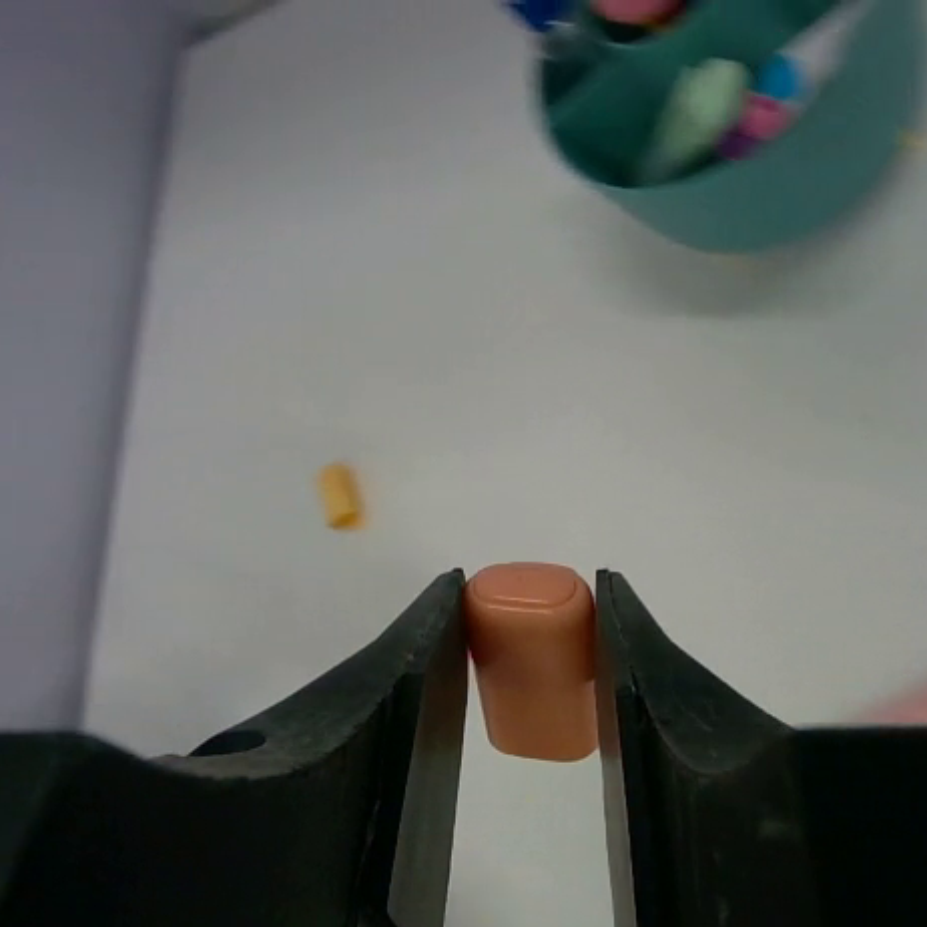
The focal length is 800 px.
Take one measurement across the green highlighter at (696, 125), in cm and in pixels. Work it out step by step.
Actual span ≈ 2.6 cm
Endpoints: (663, 111), (722, 137)
Apparent span = sqrt((722 - 663)^2 + (137 - 111)^2) = 64 px
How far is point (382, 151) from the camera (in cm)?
54.4
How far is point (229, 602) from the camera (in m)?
0.584
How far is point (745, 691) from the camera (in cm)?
34.8
